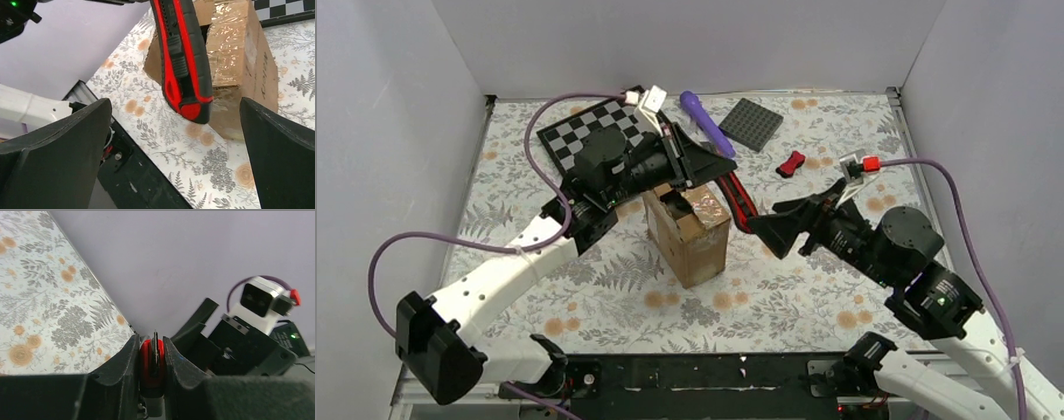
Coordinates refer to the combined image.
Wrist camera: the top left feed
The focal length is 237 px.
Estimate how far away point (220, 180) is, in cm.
43.4
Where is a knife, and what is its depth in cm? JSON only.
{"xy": [183, 46], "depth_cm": 17.4}
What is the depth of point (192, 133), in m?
0.513
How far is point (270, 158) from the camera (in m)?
0.101
